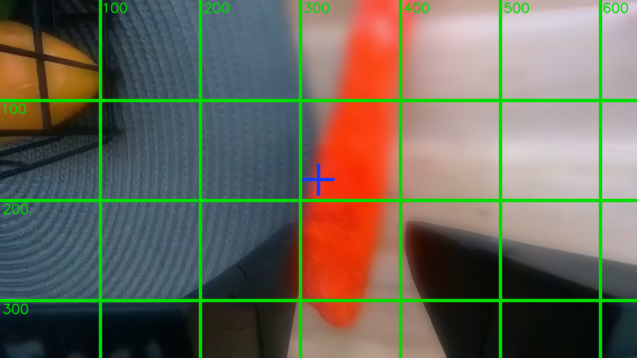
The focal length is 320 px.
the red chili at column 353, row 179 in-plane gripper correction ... 0.1 centimetres to the left and 1.7 centimetres up
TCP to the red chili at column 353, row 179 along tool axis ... 0.8 centimetres
